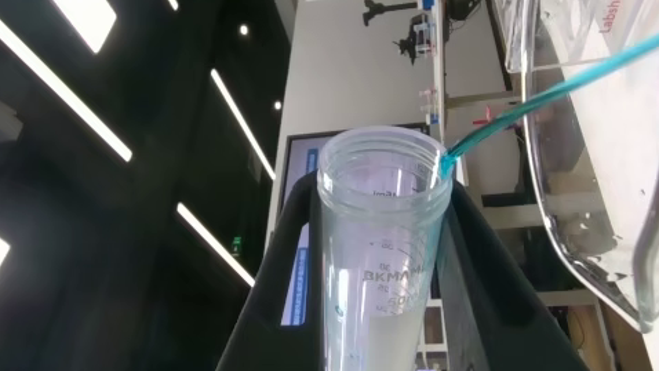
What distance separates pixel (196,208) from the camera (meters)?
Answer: 4.976 m
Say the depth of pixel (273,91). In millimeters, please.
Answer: 5911 mm
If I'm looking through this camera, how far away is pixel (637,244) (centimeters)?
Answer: 27.6 cm
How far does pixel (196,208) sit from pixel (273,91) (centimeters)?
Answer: 190.9 cm
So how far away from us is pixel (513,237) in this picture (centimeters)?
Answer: 288.8 cm
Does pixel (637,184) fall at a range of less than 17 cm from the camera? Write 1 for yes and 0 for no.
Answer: 0
